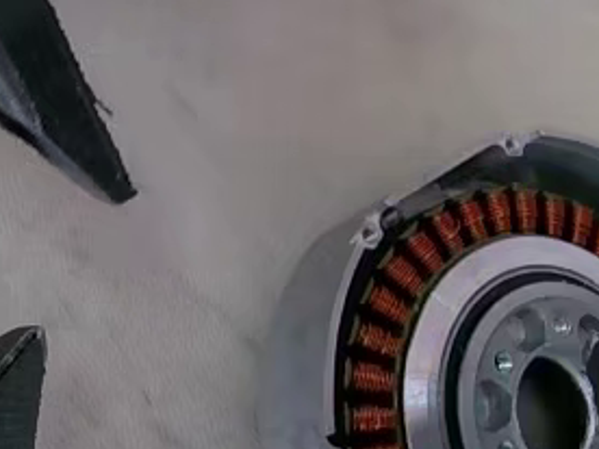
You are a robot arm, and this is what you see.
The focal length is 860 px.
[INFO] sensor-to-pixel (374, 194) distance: 15.8 centimeters.
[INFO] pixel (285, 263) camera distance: 14.6 centimeters.
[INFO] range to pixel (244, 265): 14.2 centimeters.
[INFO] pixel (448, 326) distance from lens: 13.3 centimeters.
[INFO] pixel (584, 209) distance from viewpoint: 15.3 centimeters.
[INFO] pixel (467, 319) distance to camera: 13.5 centimeters.
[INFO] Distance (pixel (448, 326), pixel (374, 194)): 3.4 centimeters.
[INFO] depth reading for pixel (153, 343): 13.0 centimeters.
